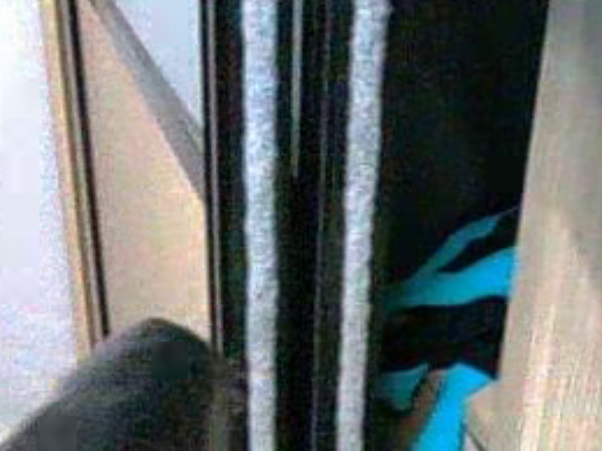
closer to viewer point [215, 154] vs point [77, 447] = point [77, 447]
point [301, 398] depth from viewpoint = 0.403 m
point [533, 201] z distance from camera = 0.435 m
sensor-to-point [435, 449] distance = 0.543 m
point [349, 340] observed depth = 0.372 m
